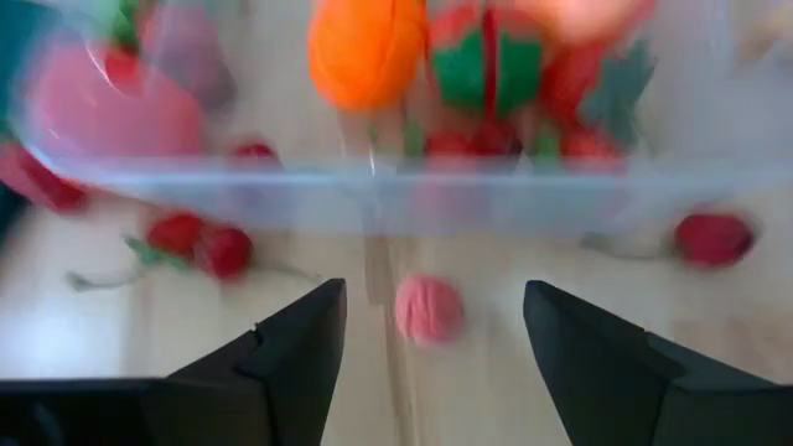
- Seen by the camera, which item is not farther right, the red strawberry at x=224, y=258 or the orange ball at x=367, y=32?
- the red strawberry
- If the photo were cut vertically halfway between the red strawberry at x=224, y=258 and the orange ball, would the red strawberry at x=224, y=258 be on the right or left piece?
- left
